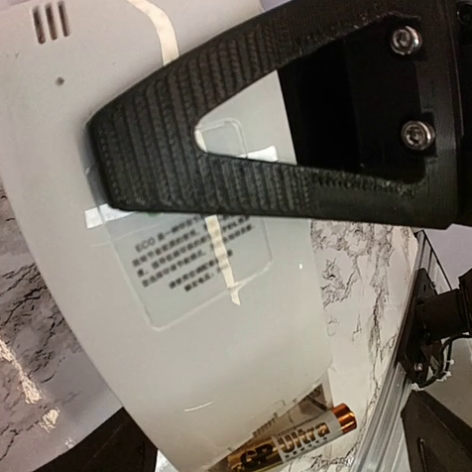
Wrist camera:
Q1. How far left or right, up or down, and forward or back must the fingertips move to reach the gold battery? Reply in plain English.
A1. I'd say 0.7 centimeters left, 0.8 centimeters down and 1.1 centimeters back.

